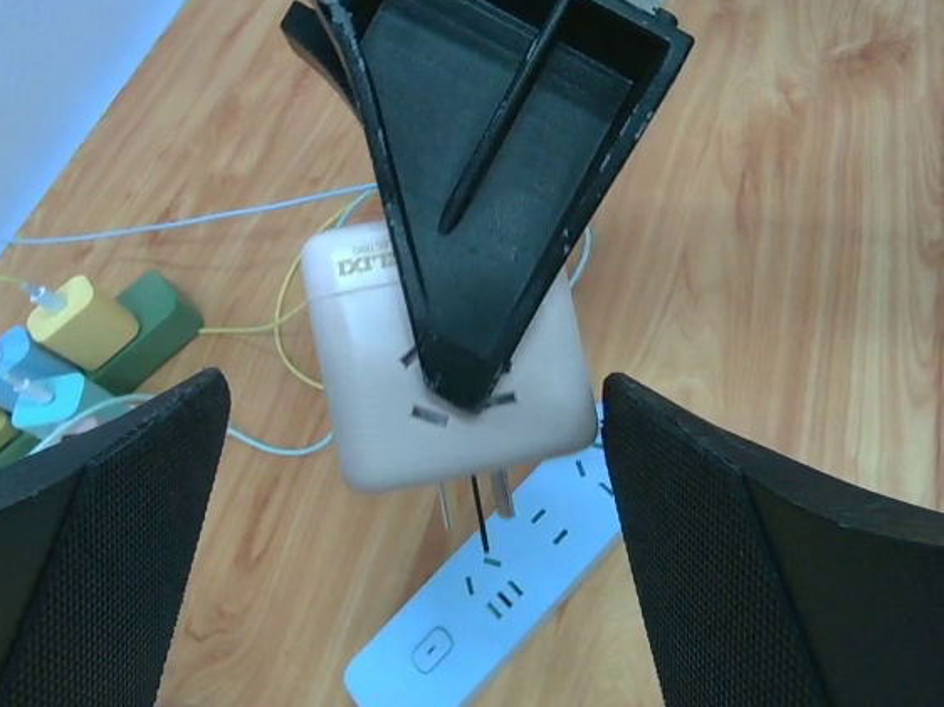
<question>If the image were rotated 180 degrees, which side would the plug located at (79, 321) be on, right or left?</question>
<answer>right</answer>
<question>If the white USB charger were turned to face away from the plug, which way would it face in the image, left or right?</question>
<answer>right</answer>
